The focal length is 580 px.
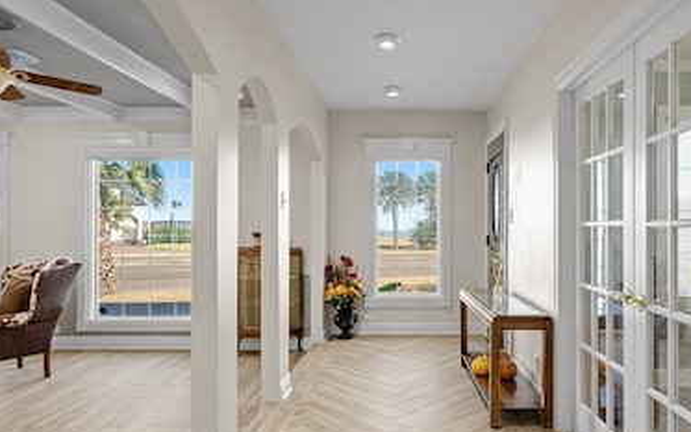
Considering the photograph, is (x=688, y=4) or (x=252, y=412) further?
(x=252, y=412)

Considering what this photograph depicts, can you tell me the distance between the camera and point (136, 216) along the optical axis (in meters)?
6.88

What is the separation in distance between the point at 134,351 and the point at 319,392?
3.02 metres

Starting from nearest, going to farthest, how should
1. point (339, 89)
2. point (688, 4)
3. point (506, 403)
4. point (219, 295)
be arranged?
point (688, 4) → point (219, 295) → point (506, 403) → point (339, 89)

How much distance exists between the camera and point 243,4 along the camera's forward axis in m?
3.34

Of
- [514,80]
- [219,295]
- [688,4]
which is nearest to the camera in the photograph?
[688,4]

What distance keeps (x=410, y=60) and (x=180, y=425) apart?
3189 mm

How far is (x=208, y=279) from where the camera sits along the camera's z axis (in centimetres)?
282

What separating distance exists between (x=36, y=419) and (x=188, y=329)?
2509 mm

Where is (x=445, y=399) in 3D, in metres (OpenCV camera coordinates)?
(0.74, 1.34, 4.08)

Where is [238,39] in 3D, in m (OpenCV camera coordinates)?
(-0.55, -0.93, 3.22)

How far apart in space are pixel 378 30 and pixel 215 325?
2328 mm

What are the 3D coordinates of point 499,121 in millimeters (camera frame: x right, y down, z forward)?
(1525, -923, 5603)

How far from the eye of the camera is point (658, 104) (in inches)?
86.8

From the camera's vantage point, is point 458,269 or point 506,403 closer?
point 506,403

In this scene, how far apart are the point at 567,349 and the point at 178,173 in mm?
4941

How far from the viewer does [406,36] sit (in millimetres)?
4137

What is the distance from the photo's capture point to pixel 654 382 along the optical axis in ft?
7.06

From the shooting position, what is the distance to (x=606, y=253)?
2.75m

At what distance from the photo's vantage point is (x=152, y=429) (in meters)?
3.78

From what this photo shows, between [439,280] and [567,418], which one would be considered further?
[439,280]

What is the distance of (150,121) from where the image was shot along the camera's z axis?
6757mm

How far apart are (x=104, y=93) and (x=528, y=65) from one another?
416 centimetres
